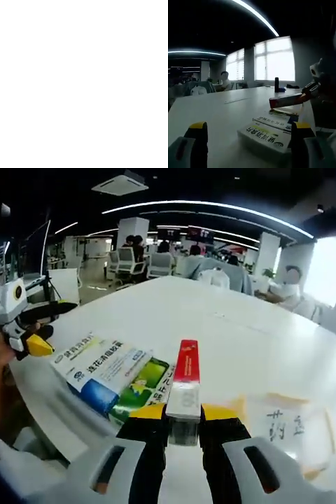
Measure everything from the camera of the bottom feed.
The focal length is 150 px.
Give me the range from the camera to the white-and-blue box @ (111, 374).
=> Roughly 0.189 meters from the viewpoint.
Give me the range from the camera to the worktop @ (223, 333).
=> Roughly 0.443 meters from the viewpoint.
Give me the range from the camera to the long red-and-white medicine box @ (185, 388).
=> Roughly 0.112 meters from the viewpoint.
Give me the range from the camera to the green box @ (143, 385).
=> Roughly 0.186 meters from the viewpoint.
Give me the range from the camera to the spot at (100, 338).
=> Roughly 0.254 meters from the viewpoint.
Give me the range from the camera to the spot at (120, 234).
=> Roughly 4.053 meters from the viewpoint.
